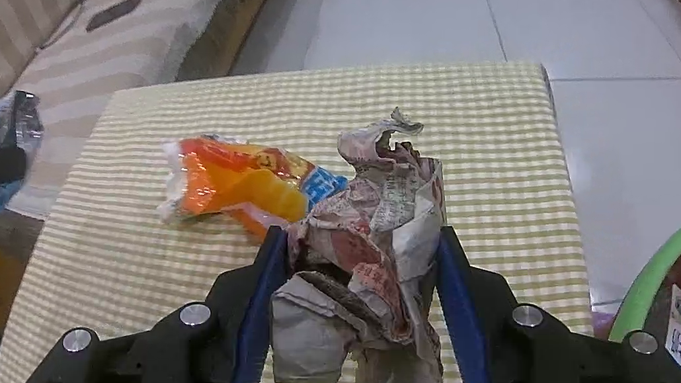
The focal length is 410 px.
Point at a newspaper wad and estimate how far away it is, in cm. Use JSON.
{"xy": [360, 288], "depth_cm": 9.5}
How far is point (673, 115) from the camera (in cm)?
83.6
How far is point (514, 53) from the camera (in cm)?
108.3
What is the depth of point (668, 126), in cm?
81.9
